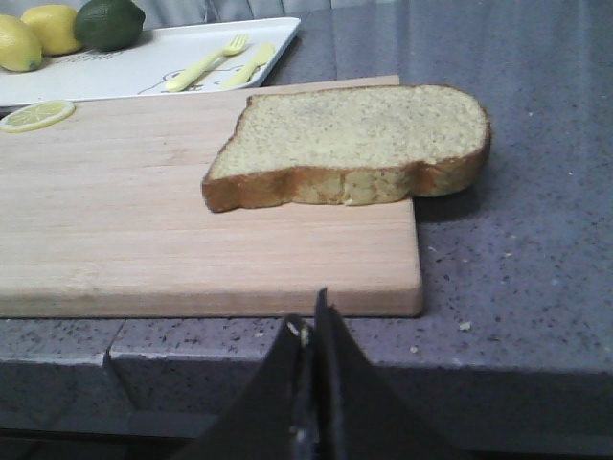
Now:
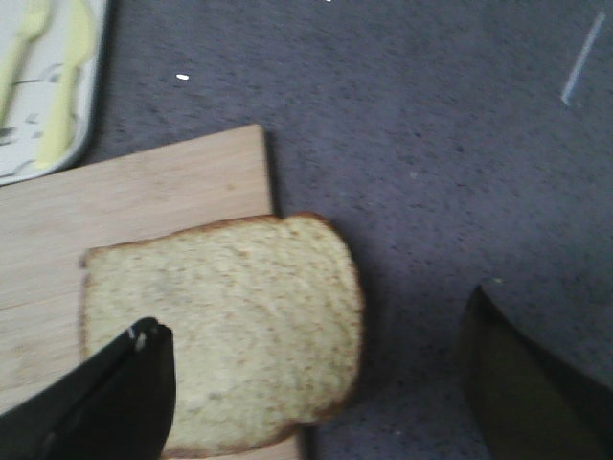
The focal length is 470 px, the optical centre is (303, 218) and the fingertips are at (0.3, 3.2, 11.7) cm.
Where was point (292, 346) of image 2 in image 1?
[420, 132]
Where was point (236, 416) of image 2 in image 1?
[363, 156]
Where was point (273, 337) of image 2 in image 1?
[403, 128]
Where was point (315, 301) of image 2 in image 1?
[443, 116]
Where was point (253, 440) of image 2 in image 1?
[376, 166]
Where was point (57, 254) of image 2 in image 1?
[221, 117]
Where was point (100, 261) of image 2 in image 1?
[261, 99]
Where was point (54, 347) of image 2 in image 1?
[203, 152]
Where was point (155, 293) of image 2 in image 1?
[304, 110]
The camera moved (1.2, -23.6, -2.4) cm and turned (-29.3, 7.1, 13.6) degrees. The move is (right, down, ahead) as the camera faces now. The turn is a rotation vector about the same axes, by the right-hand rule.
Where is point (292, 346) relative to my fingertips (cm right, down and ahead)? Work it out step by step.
In image 1: (420, 132)
Lens distortion: small
Corrected for the turn = (420, 132) rotated by (29.3, -7.1, -13.6) degrees = (320, -192)
Parallax in y = -192 - 346 = -538 px
Pixels from centre = -192 - 218 = -410 px
Depth = (focal length * move down - pixels from centre * move ahead) / parallax = (470 * (-23.6) - (-410) * (-2.4)) / (-538) = (-11092 - 984) / (-538) = -12076 / (-538) = 22.4 cm
Right of the camera = (x - centre x) * depth / focal length = (292 - 303) * 22.4 / 470 = -0.5 cm
Down from the camera = (y - centre y) * depth / focal length = (346 - 218) * 22.4 / 470 = 6.1 cm
Offset = (right, down, depth) - fingertips = (-0.5, 6.1, 22.4) - (0.3, 3.2, 11.7) = (-0.8, 2.9, 10.7) cm
If I closed now, would that point be between the fingertips? no
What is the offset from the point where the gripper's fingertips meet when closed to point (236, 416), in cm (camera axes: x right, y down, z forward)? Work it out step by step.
In image 1: (363, 156)
Lens distortion: small
Corrected for the turn = (363, 156) rotated by (29.3, -7.1, -13.6) degrees = (257, -139)
Parallax in y = -139 - 416 = -555 px
Pixels from centre = -139 - 218 = -357 px
Depth = (focal length * move down - pixels from centre * move ahead) / parallax = (470 * (-23.6) - (-357) * (-2.4)) / (-555) = (-11092 - 856.8) / (-555) = -11948.8 / (-555) = 21.5 cm
Right of the camera = (x - centre x) * depth / focal length = (236 - 303) * 21.5 / 470 = -3.1 cm
Down from the camera = (y - centre y) * depth / focal length = (416 - 218) * 21.5 / 470 = 9.1 cm
Offset = (right, down, depth) - fingertips = (-3.1, 9.1, 21.5) - (0.3, 3.2, 11.7) = (-3.4, 5.9, 9.8) cm
If I closed now, would that point be between the fingertips? no
